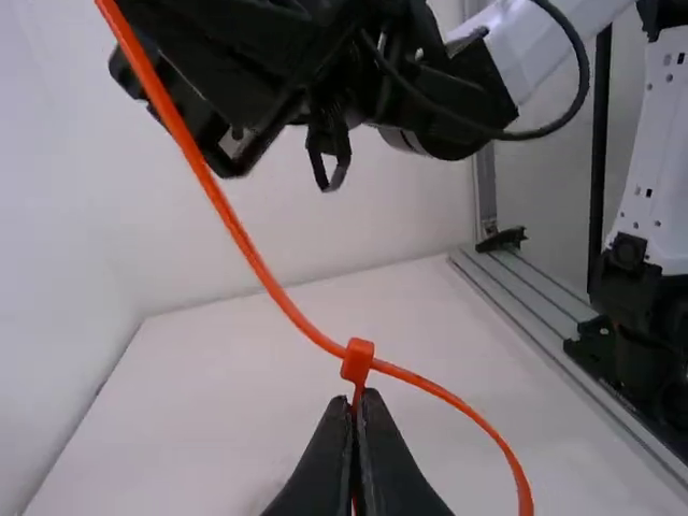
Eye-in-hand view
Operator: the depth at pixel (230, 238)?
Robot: approximately 0.884m
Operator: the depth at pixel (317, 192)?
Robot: approximately 0.876m
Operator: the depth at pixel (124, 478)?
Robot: approximately 0.495m
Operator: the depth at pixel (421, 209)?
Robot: approximately 0.921m
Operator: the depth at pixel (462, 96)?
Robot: approximately 0.238m
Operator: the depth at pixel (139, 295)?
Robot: approximately 0.898m
